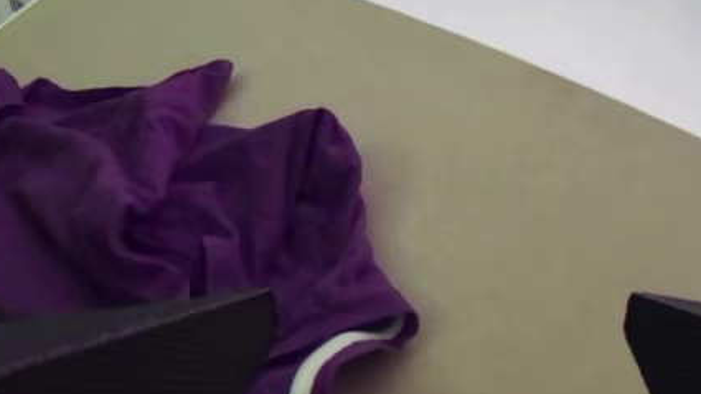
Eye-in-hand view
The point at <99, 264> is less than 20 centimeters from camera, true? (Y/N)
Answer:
N
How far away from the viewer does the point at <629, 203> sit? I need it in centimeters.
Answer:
Around 33.2 centimeters.
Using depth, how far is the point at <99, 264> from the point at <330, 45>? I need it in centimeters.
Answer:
26.1 centimeters or so.
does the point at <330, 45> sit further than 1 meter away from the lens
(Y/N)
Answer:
N
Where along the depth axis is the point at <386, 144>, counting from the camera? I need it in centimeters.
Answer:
I'd estimate 39.0 centimeters.
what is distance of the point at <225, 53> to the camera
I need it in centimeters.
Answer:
Looks like 47.9 centimeters.
